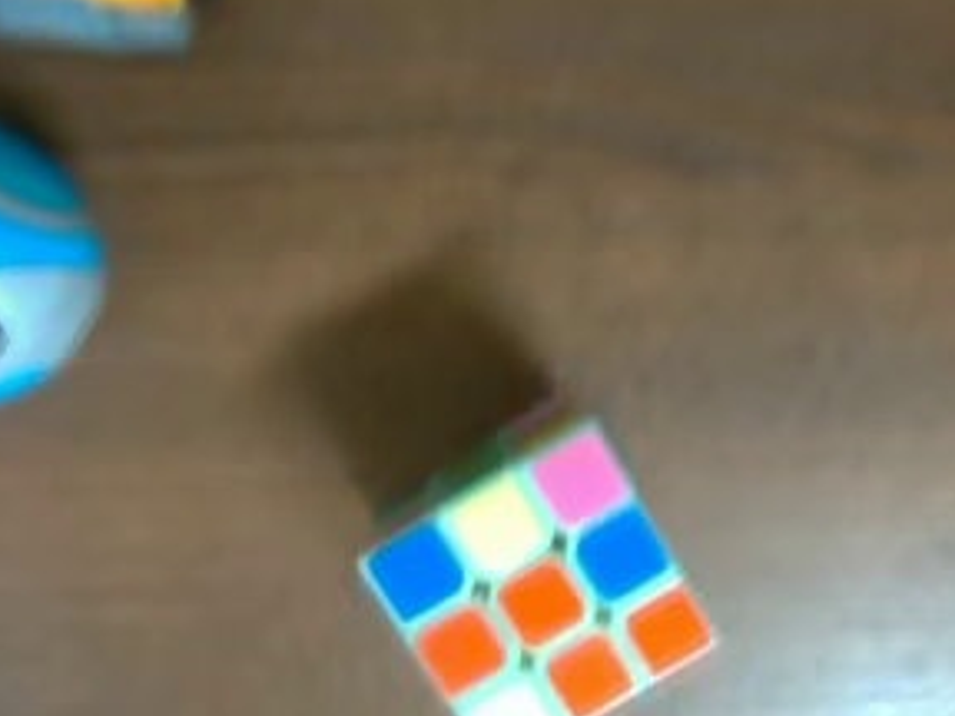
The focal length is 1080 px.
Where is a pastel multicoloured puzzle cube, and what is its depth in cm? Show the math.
Location: (525, 578)
Opposite edges: (420, 659), (650, 520)
Span in the image = sqrt((650 - 420)^2 + (659 - 520)^2) = 269 px
True span: about 5.4 cm
Depth = focal length * true span / span in the image = 1080 * 5.4 / 269 = 21.7 cm
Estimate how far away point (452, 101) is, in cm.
25.7
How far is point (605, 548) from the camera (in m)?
0.22
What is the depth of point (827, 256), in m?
0.27
